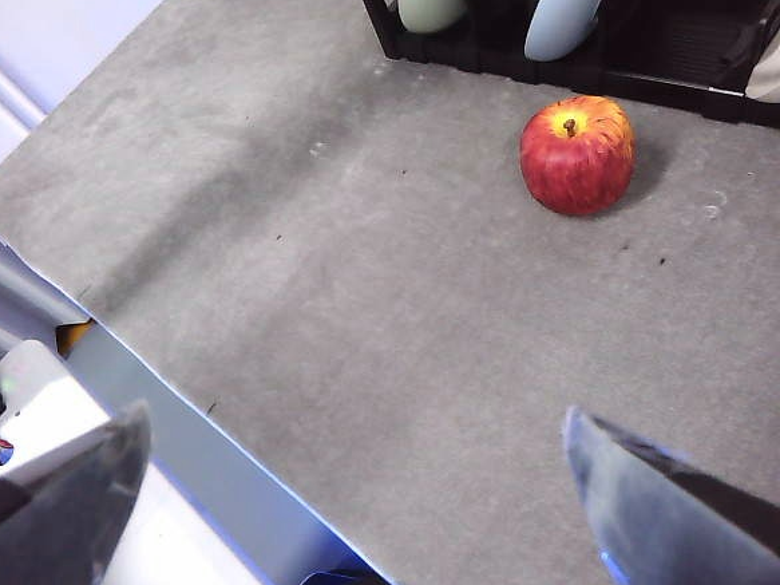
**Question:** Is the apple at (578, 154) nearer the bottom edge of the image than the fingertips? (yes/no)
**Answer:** No.

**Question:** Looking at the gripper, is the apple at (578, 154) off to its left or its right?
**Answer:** Right for the apple at (578, 154).

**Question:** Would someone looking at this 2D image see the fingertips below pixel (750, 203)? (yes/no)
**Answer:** Yes.

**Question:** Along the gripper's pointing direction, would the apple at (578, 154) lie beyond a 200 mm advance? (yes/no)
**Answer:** Yes

